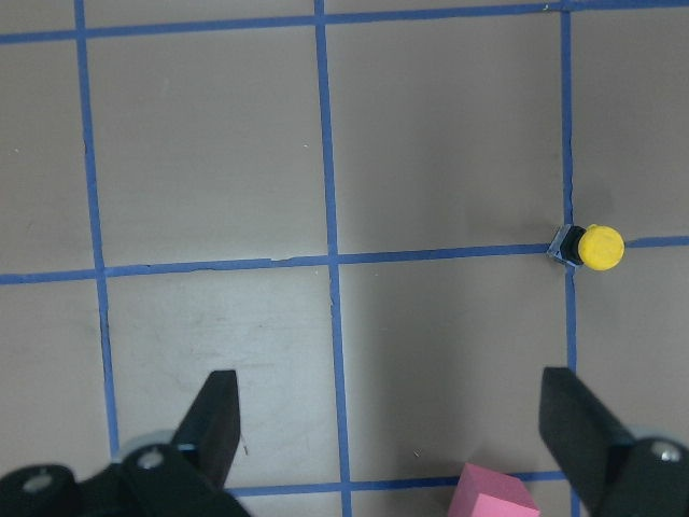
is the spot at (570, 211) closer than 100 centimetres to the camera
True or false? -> true
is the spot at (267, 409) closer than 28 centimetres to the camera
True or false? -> false
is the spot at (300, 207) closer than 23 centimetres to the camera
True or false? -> false
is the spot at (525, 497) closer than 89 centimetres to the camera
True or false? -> true
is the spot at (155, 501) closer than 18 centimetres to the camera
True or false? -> true
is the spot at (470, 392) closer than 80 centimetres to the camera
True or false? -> true
